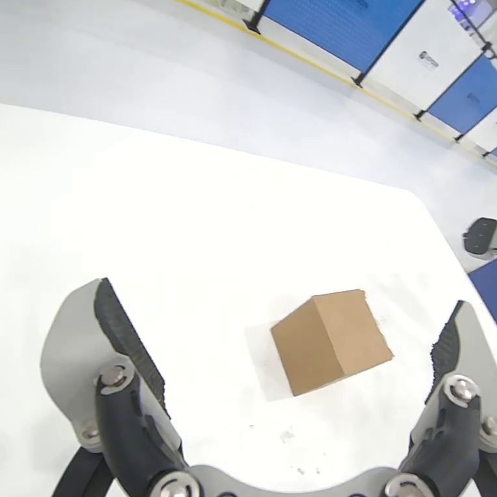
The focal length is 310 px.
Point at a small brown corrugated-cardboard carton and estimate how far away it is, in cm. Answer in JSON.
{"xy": [329, 339], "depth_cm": 29.6}
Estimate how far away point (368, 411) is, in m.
0.38
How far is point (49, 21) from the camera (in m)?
1.28
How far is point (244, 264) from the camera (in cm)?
38.5
